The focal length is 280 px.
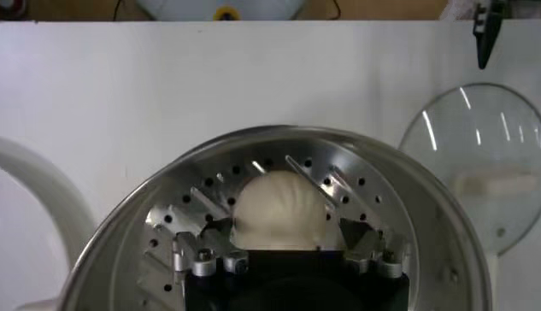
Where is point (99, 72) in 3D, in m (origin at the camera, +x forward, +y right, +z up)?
(0.346, -0.210, 0.103)

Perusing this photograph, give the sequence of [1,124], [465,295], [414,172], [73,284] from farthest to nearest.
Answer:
[1,124], [465,295], [414,172], [73,284]

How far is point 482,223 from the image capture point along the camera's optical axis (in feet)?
1.460

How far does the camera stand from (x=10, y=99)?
33.3 cm

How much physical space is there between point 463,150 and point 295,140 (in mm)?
338

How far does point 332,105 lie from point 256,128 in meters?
0.245

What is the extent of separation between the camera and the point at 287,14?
34.43 inches

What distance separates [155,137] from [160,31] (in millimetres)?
134

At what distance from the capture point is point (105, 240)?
0.165 meters

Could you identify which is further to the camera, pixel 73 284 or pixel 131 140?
pixel 131 140

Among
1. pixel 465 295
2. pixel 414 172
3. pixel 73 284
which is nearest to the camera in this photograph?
pixel 73 284

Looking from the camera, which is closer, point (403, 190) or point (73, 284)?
point (73, 284)

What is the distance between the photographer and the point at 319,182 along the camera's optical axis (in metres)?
0.246

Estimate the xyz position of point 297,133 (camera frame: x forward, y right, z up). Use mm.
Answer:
(171, 17, 13)

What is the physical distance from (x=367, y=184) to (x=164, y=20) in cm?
79.7

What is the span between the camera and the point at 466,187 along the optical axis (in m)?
0.399

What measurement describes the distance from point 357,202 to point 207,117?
0.220m

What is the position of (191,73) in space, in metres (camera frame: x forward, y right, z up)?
(0.362, -0.102, 0.106)

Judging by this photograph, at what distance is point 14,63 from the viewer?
1.086 feet

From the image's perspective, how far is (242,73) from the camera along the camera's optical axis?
14.61 inches

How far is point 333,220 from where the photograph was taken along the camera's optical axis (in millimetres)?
250

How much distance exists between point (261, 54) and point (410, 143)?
10.00 inches

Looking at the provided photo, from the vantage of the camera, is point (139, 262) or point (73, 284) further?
point (139, 262)
